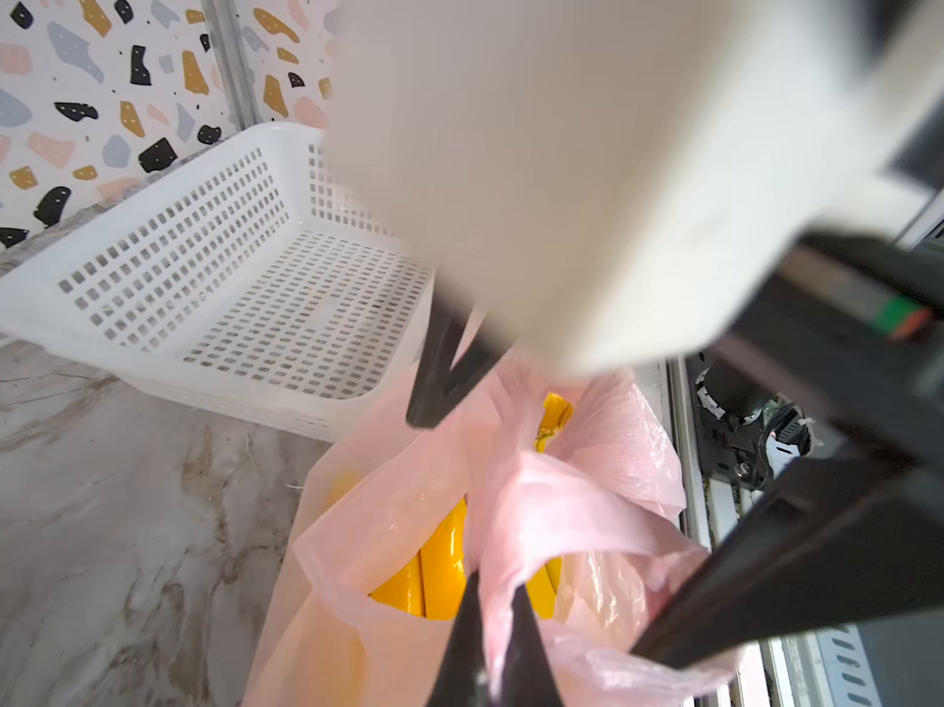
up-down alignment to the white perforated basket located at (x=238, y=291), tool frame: Down: 3.5 centimeters
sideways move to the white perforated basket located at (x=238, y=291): Left: 27.3 centimeters
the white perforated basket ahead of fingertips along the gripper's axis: 34.5 centimeters
